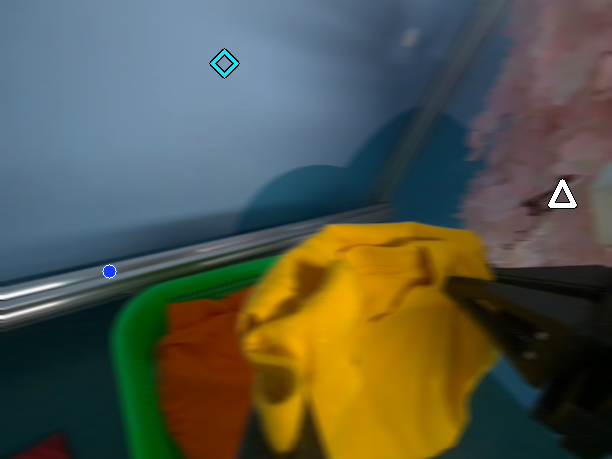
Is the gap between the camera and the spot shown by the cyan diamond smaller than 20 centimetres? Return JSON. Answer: {"result": false}
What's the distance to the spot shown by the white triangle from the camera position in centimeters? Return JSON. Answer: {"result_cm": 23.0}
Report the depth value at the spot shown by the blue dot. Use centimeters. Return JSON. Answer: {"result_cm": 34.6}
